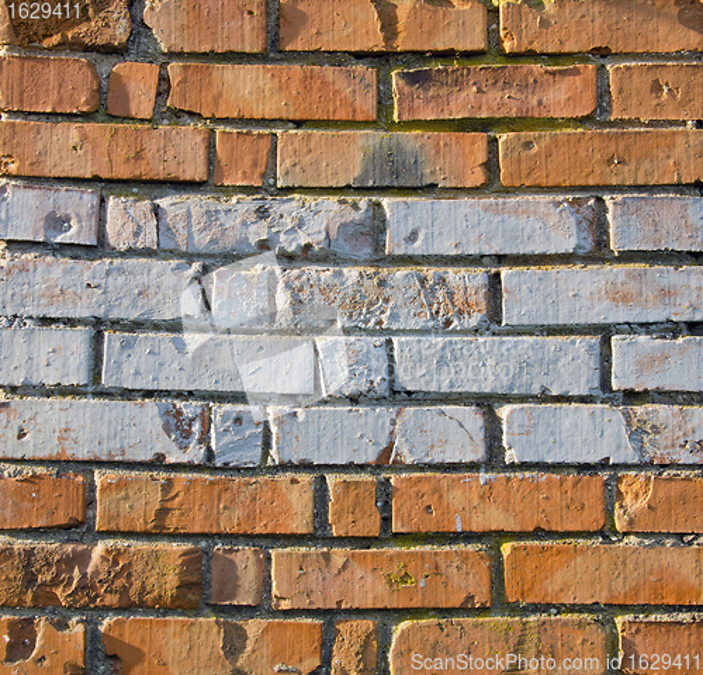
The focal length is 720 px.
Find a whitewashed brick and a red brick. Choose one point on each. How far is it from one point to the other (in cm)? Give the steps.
Whitewashed brick: pixel (488, 225), depth ≈ 78.1 cm
Red brick: pixel (381, 580), depth ≈ 75.6 cm
Offset in the image plane ≈ 39.5 cm
Depth offset = 78.1 - 75.6 = 2.5 cm
Straight-line distance = √(offset in the image plane² + depth offset²) = √(39.5² + 2.5²) = 39.6 cm
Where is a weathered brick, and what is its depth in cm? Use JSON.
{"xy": [269, 225], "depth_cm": 78.0}
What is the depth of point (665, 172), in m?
0.785
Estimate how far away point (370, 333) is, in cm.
77.2
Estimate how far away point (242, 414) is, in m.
0.764
